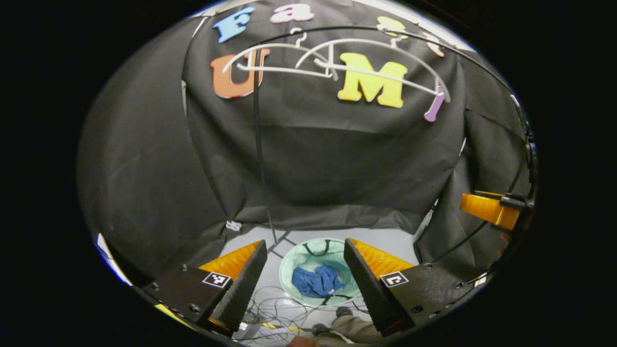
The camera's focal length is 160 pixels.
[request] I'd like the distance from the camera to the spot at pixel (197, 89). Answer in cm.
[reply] Estimated at 49.7 cm.
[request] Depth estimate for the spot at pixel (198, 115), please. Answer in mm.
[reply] Maybe 595 mm.
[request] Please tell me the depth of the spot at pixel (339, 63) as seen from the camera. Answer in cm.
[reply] The depth is 47.3 cm.
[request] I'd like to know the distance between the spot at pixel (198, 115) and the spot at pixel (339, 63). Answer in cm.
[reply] Around 73.9 cm.
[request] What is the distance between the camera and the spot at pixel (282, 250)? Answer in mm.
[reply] Somewhere near 986 mm.
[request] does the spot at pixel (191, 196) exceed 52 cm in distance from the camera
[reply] yes
